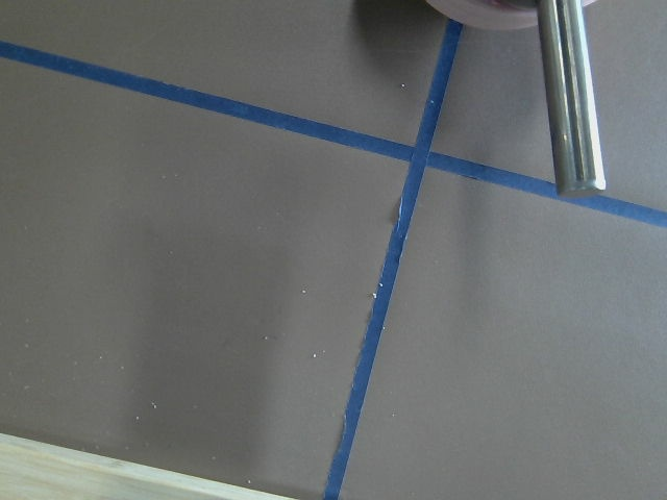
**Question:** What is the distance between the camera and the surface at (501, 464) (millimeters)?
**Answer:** 324 mm

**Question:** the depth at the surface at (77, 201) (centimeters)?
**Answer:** 31.4 cm

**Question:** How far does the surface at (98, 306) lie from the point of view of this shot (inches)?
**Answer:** 12.5 in

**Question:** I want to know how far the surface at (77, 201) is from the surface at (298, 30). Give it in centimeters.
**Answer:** 18.2 cm

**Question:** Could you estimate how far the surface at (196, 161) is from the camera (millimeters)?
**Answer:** 314 mm

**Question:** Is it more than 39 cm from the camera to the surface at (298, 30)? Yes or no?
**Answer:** no

